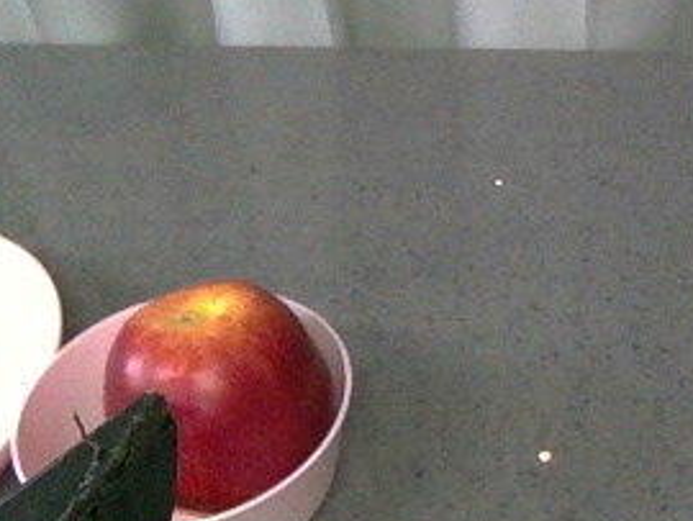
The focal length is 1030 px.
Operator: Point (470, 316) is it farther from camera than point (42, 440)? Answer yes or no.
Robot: Yes.
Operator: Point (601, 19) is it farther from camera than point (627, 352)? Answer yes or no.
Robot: Yes.
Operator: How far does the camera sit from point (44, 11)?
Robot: 29.9 in.
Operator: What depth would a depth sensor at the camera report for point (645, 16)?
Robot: 26.2 in.
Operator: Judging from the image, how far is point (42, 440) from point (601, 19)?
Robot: 17.4 in.
